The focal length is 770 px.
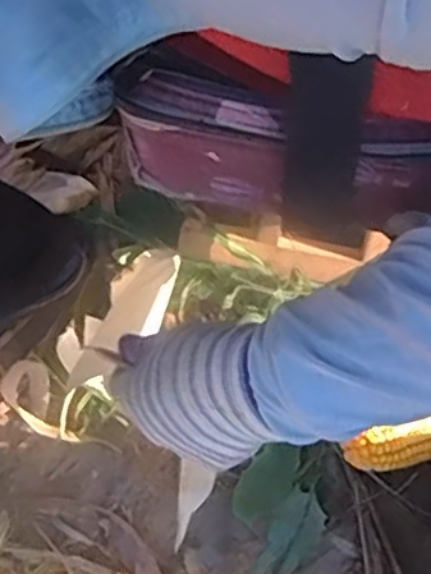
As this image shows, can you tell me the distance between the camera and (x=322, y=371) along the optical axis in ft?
1.104

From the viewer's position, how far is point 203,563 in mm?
631

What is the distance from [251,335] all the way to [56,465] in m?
0.349

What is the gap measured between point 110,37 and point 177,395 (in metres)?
0.180

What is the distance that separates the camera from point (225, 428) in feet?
1.282

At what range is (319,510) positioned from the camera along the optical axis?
0.639 metres

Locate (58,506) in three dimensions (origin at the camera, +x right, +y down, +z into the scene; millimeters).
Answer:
(-135, 189, 642)

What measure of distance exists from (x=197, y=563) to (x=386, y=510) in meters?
0.163

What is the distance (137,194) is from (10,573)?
349 millimetres

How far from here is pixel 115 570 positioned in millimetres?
629

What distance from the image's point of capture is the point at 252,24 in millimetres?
220

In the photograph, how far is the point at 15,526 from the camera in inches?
24.83

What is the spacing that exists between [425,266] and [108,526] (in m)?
0.432

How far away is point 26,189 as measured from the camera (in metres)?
0.671

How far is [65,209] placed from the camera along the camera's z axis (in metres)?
0.687

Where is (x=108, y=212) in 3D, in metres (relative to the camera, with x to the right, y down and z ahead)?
(-0.098, -0.066, 0.697)

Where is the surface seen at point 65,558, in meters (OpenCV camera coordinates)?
(-0.126, 0.229, 0.631)
